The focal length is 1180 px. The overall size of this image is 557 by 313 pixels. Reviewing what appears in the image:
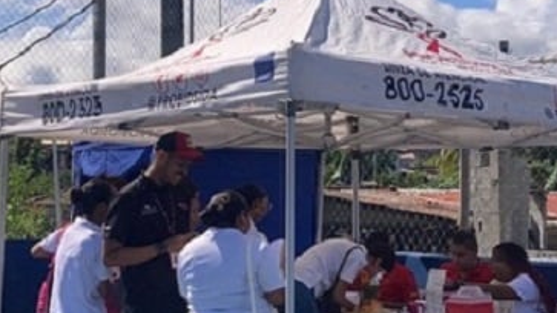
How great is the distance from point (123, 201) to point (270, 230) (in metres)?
4.10

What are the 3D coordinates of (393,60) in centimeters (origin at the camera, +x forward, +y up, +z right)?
(610, 50, 60)

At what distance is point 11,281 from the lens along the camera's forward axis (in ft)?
43.1

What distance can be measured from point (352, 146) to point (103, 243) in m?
3.54

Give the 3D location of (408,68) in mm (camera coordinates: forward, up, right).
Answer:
(5977, 450, 666)

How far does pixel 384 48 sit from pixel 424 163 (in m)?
31.4

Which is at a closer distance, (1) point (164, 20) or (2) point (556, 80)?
(2) point (556, 80)

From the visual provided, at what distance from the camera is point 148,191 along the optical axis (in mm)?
6461

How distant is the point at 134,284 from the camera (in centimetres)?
652

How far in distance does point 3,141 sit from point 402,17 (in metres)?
2.91

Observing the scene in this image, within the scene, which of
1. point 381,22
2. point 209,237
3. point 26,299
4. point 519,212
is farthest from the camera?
point 26,299

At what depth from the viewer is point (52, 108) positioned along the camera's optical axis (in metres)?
7.44

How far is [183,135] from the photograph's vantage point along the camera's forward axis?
6611 mm

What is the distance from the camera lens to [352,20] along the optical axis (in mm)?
6599

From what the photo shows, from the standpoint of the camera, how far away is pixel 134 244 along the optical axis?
21.0ft

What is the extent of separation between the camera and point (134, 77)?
22.1ft

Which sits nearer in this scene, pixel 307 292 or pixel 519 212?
pixel 307 292

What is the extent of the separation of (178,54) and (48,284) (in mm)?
1861

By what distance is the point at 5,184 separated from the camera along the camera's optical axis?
26.7ft

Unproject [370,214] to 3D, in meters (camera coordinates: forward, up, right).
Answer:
(16.98, -0.83, 1.33)

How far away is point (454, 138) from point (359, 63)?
3023mm

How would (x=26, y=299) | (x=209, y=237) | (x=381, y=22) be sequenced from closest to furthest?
(x=209, y=237)
(x=381, y=22)
(x=26, y=299)

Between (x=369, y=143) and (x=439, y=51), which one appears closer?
(x=439, y=51)
